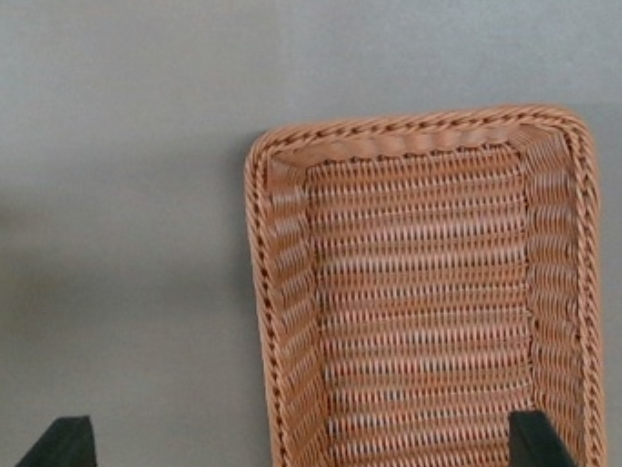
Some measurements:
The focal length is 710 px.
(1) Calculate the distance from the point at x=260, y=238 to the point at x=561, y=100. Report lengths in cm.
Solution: Roughly 24.9 cm
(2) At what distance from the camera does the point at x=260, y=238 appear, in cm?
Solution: Roughly 51.1 cm
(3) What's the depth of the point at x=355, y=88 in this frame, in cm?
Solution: Roughly 53.1 cm
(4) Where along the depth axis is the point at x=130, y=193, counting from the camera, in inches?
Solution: Roughly 22.3 in
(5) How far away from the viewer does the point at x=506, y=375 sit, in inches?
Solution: Roughly 22.3 in
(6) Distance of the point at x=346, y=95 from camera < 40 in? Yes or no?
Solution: Yes
